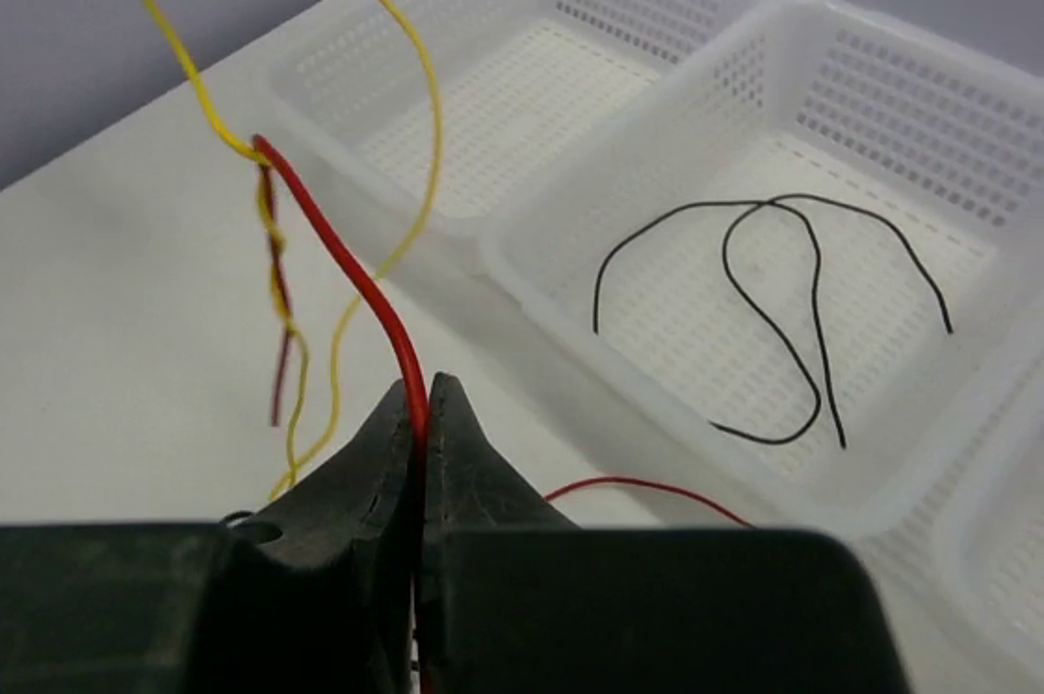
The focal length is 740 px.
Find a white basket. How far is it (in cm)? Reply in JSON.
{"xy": [823, 97], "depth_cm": 55.7}
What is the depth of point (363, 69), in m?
0.623
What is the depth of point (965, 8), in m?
0.475
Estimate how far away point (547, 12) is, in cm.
71.3
